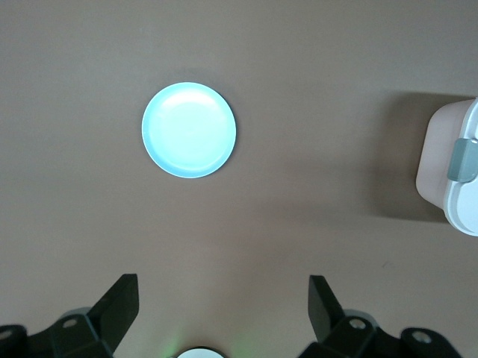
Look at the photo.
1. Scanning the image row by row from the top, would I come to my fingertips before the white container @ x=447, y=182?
No.
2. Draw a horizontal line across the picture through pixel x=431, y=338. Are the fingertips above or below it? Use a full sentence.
The fingertips appear above pixel x=431, y=338 in the picture.
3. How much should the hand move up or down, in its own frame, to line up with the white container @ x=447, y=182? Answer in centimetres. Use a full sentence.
The TCP, moving up or down in the tool frame to center on the white container @ x=447, y=182, needs to go 3.6 cm up.
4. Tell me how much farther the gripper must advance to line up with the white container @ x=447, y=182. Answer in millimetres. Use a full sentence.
Moving straight along its axis, the tool tip reaches the level of the white container @ x=447, y=182 after 296 mm.
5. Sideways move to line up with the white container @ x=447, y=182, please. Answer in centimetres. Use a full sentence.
To be in line with the white container @ x=447, y=182, the fingertips should slide 33.6 cm right.
